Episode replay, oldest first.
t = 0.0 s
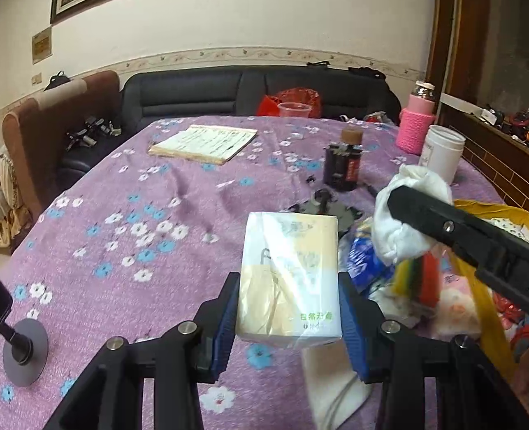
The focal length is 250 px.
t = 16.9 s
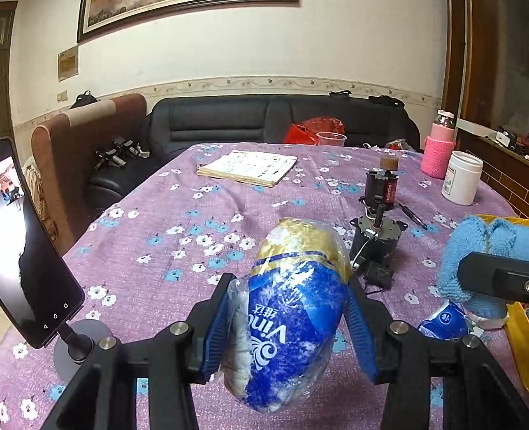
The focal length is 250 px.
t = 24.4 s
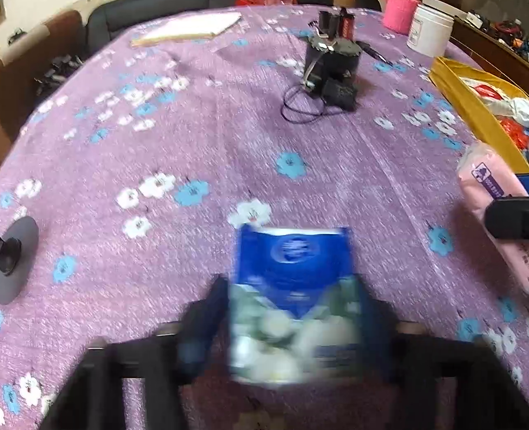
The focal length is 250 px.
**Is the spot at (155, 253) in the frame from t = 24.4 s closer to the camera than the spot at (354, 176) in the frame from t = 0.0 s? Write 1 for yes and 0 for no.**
1

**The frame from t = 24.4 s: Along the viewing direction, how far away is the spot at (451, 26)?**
28.4 cm

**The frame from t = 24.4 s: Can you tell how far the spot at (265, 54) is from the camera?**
28.6 cm

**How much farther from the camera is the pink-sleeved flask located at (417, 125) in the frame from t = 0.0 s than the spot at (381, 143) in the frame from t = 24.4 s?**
30.1 cm

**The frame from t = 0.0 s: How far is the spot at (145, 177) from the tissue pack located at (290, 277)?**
37.8 cm

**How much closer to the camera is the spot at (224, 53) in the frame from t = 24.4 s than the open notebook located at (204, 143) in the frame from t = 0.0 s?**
23.2 cm

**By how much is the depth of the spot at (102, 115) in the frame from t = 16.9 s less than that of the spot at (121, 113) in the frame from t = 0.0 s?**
18.6 cm

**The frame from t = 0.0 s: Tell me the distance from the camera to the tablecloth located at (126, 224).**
30.5 cm

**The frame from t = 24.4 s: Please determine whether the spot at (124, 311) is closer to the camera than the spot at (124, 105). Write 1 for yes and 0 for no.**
1

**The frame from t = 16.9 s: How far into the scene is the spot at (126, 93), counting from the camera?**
164.2 cm

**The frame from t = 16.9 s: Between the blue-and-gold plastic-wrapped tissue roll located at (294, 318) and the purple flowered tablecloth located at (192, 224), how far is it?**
31.8 cm

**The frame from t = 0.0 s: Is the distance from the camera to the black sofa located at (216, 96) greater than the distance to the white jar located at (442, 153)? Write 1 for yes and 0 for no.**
1

